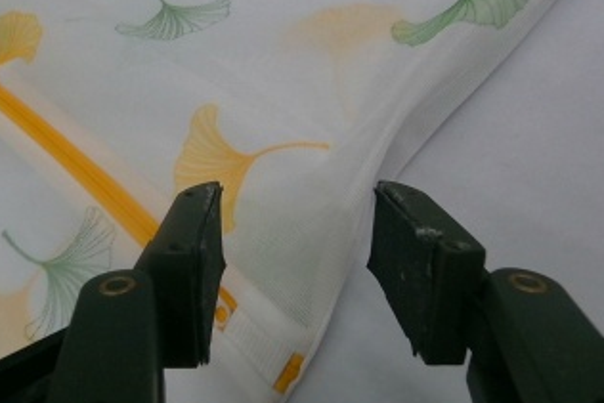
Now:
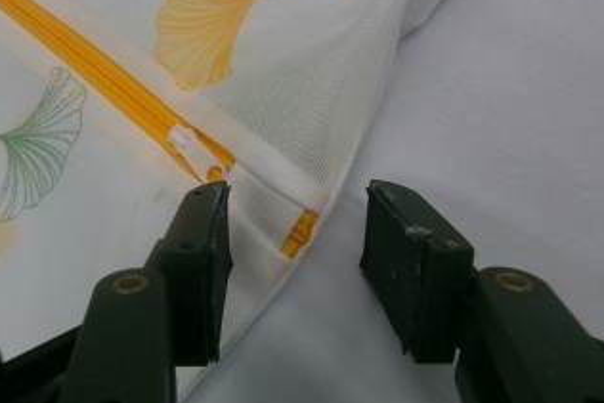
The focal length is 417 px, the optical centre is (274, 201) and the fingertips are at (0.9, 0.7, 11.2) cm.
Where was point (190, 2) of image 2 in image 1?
[201, 156]
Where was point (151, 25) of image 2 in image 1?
[170, 174]
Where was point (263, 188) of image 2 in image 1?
[259, 333]
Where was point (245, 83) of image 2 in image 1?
[246, 237]
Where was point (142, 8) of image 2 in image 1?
[165, 154]
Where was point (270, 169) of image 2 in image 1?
[265, 315]
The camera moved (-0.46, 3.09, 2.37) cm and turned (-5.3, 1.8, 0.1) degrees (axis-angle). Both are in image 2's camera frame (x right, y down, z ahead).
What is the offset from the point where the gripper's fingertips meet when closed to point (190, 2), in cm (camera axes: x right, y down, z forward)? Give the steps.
Match in image 1: (201, 156)
Lens distortion: small
Without the rotation = (201, 156) rotated by (5.3, -1.8, -0.1) degrees = (186, 116)
Parallax in y = 116 − 2 = 114 px
Pixels from centre = 116 − 201 = -85 px
Depth = (focal length × move down − pixels from centre × move ahead) ÷ parallax = (417 × 3.09 − (-85) × 2.37) ÷ 114 = (1288.53 − (-201.45)) ÷ 114 = 1489.98 ÷ 114 = 13.1 cm
Right of the camera = (x − centre x) × depth ÷ focal length = (190 − 274) × 13.1 ÷ 417 = -2.6 cm
Down from the camera = (y − centre y) × depth ÷ focal length = (2 − 201) × 13.1 ÷ 417 = -6.3 cm
From the fingertips = (right, down, depth) − fingertips = (-2.6, -6.3, 13.1) − (0.9, 0.7, 11.2) = (-3.5, -7.0, 1.9) cm
Between the fingers? no
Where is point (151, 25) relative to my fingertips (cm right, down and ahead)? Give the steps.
Match in image 1: (170, 174)
Lens distortion: small
Without the rotation = (170, 174) rotated by (5.3, -1.8, -0.1) degrees = (155, 135)
Parallax in y = 135 − 25 = 110 px
Pixels from centre = 135 − 201 = -66 px
Depth = (focal length × move down − pixels from centre × move ahead) ÷ parallax = (417 × 3.09 − (-66) × 2.37) ÷ 110 = (1288.53 − (-156.42)) ÷ 110 = 1444.95 ÷ 110 = 13.1 cm
Right of the camera = (x − centre x) × depth ÷ focal length = (151 − 274) × 13.1 ÷ 417 = -3.9 cm
Down from the camera = (y − centre y) × depth ÷ focal length = (25 − 201) × 13.1 ÷ 417 = -5.5 cm
From the fingertips = (right, down, depth) − fingertips = (-3.9, -5.5, 13.1) − (0.9, 0.7, 11.2) = (-4.8, -6.2, 1.9) cm
Between the fingers? no
